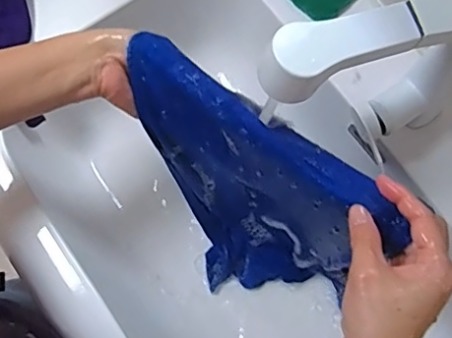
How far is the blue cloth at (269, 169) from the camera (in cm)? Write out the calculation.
Endpoints: (125, 55), (407, 249)
Real size: about 34.5 cm
Apparent size = sqrt((407 - 125)^2 + (249 - 55)^2) = 342 px
Focal length: about 550 px
Distance from the camera = focal length * real size / apparent size = 550 * 34.5 / 342 = 55.5 cm
